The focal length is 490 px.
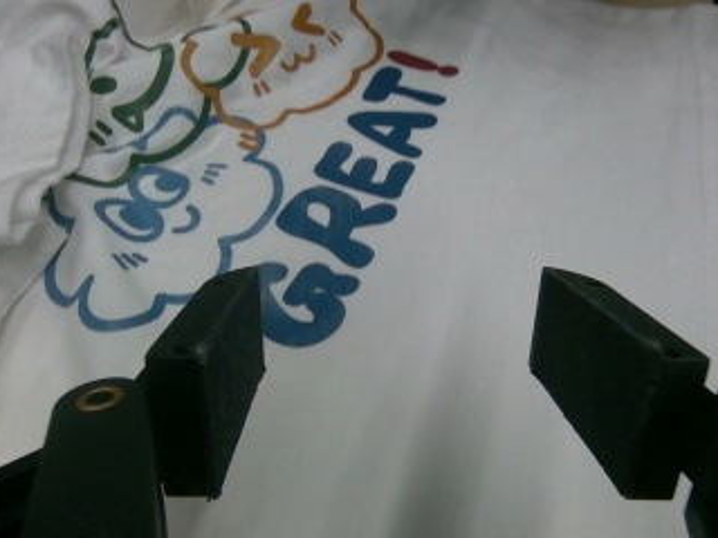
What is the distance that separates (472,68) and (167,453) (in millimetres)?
232

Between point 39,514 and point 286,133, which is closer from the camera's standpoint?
point 39,514

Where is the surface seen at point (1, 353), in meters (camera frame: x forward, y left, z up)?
(0.159, 0.118, -0.028)

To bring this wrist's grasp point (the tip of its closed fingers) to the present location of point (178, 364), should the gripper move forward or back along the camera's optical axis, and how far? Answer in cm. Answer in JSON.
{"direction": "back", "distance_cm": 4.5}

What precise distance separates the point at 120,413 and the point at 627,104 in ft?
0.816

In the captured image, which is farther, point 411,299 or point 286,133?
point 286,133

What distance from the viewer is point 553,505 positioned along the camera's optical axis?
134mm

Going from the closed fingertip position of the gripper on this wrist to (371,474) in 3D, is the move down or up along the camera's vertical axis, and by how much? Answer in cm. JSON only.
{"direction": "down", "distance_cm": 5.1}

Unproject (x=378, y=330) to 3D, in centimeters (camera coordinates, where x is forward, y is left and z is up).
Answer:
(16.4, -0.6, -2.1)

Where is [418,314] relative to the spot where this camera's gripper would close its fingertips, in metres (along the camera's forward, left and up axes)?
(0.054, -0.011, -0.008)

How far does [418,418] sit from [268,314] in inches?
2.38

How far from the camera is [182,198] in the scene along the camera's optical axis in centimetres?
19.4

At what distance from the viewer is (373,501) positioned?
0.135 metres

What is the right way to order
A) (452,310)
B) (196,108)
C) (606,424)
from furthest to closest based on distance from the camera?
(196,108) > (452,310) > (606,424)

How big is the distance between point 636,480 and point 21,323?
182 mm

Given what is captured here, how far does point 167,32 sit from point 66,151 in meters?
0.095

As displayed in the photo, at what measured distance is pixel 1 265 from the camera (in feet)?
0.583

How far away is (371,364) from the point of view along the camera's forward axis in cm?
15.7

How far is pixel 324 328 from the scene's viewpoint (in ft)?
0.538

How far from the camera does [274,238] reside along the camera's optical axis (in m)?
0.184

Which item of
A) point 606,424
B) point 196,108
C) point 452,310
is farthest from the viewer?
point 196,108

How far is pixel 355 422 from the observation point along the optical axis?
5.79 inches

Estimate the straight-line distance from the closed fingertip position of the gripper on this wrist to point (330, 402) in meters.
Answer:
0.053

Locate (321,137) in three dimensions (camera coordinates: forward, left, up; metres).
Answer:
(0.215, 0.016, 0.058)

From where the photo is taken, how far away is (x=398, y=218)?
0.623 ft

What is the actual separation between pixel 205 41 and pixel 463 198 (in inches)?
6.50

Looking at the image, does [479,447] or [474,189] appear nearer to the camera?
[479,447]
